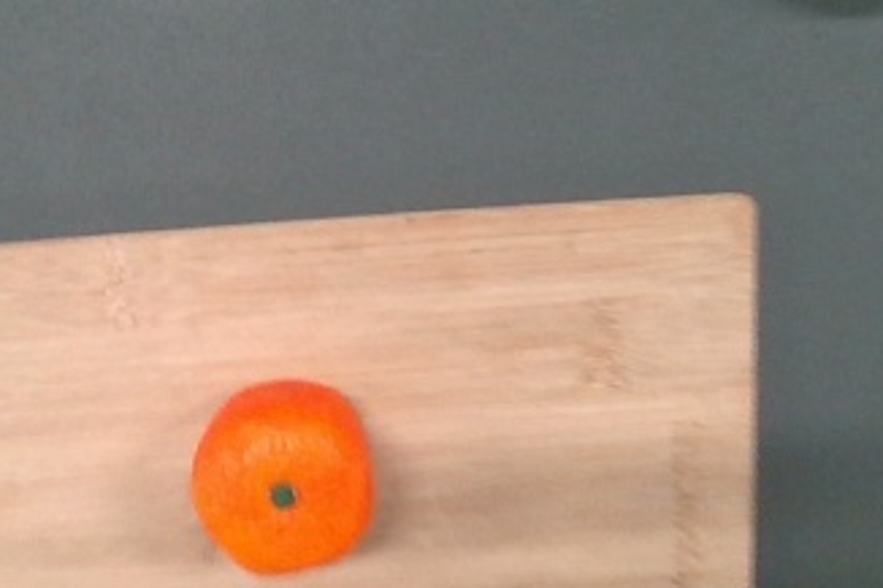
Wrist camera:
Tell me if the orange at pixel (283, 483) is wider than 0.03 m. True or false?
True.
